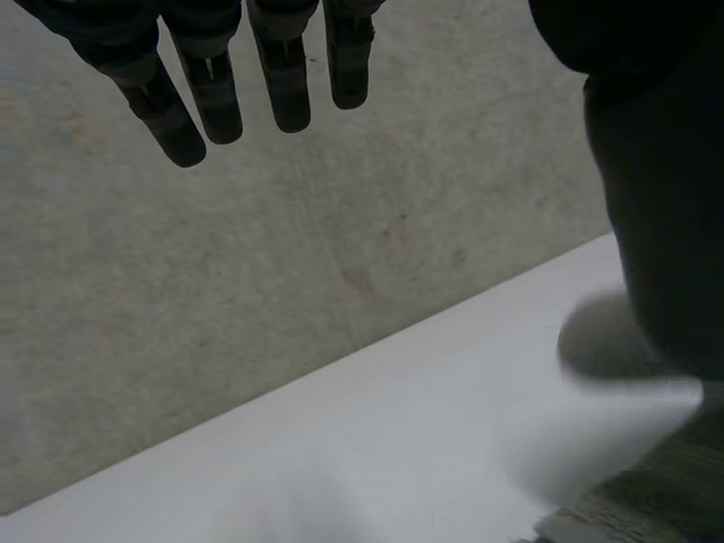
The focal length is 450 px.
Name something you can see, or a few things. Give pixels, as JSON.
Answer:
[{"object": "towel", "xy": [634, 509]}]

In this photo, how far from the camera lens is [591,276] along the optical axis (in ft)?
2.211

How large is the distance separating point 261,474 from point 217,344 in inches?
9.16

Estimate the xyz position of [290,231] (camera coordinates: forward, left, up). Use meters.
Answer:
(0.635, 0.104, 0.063)

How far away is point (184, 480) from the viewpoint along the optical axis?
45.6 cm

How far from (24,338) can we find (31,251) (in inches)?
4.08

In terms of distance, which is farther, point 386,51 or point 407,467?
point 386,51

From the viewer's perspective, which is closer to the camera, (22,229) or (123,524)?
(123,524)

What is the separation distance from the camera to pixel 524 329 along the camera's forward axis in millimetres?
547

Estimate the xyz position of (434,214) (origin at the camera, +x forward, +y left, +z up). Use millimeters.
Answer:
(722, -117, 99)

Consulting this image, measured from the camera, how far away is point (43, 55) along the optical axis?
0.518 meters

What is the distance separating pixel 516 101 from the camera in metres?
0.775

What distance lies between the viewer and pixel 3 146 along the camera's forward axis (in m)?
0.507

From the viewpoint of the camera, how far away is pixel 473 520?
285 millimetres

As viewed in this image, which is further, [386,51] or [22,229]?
[386,51]

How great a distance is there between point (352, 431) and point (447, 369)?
13.4cm

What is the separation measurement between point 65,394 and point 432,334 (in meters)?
0.476

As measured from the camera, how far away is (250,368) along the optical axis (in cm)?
62.0
